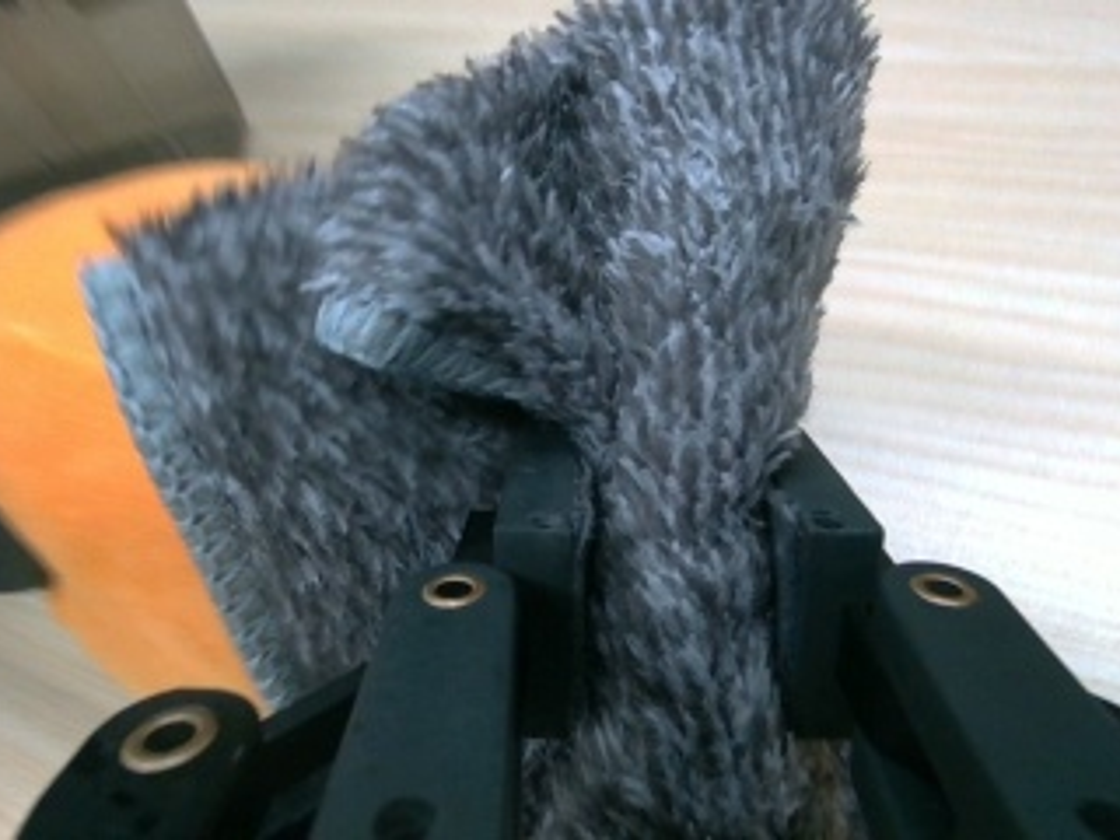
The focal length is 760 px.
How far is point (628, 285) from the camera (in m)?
0.083
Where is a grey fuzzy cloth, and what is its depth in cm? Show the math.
Pixel: (554, 250)
Endpoints: (131, 418), (796, 418)
Size in pixels = 796 - 131 = 665 px
Physical size: about 7.7 cm
Distance from the camera = focal length * physical size / size in pixels = 760 * 7.7 / 665 = 8.8 cm
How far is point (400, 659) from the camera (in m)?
0.062
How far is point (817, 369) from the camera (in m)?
0.216
